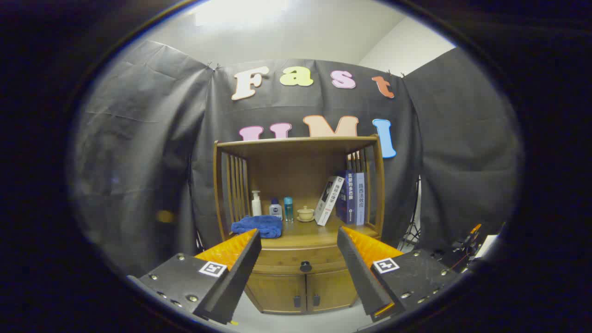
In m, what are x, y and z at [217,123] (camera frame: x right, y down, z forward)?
(-0.531, -0.368, 0.825)

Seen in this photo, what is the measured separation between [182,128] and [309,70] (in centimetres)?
104.2

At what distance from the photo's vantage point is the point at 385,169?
2.945 ft

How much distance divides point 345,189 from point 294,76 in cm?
101.3

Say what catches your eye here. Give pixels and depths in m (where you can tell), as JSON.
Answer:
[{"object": "countertop", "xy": [307, 236], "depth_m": 0.512}, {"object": "dark round knob", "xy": [305, 266], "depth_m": 0.391}, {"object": "white pump bottle", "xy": [256, 204], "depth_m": 0.701}, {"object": "blue cloth", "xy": [258, 226]}]

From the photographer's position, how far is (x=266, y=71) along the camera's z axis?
0.93 metres

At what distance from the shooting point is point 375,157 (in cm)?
49.5

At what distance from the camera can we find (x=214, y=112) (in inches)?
32.23

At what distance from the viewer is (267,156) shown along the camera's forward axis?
2.378 feet

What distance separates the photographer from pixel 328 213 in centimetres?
61.7

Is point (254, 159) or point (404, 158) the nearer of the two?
point (254, 159)

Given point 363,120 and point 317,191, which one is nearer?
point 317,191

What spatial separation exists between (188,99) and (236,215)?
2.972 ft

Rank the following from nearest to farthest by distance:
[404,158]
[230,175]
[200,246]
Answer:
[230,175] < [200,246] < [404,158]

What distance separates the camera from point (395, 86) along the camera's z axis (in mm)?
1020

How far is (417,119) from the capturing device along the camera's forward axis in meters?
0.99

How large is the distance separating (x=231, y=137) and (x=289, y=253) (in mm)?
804

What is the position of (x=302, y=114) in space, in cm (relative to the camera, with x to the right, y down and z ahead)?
(1.7, -41.8, 88.9)
